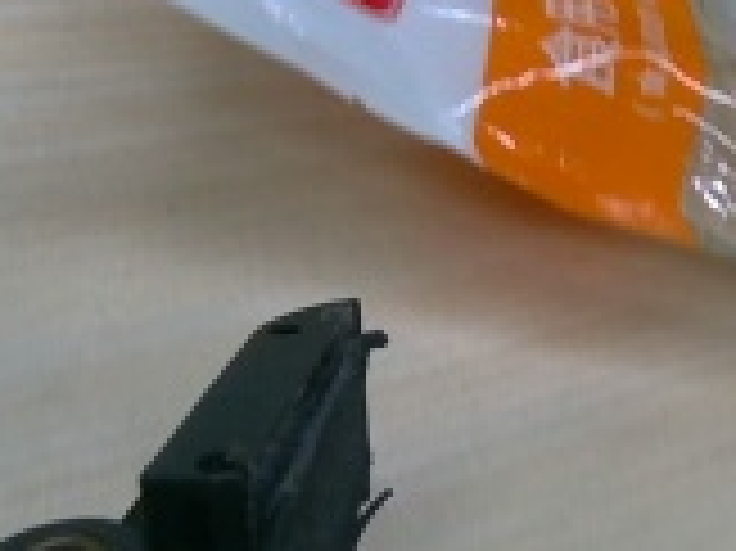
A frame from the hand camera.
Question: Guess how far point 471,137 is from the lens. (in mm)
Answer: 142

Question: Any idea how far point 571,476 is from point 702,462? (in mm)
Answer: 23

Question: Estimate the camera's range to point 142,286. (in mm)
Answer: 138

